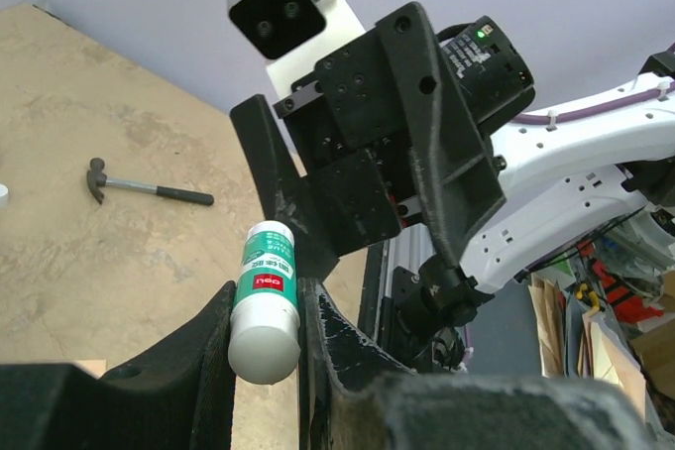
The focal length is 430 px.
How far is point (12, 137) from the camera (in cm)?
53.3
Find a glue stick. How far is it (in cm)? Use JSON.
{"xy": [265, 350], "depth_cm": 10.4}
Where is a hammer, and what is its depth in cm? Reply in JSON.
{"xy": [98, 179], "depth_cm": 53.5}
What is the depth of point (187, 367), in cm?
7.4
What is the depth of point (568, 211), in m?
0.450
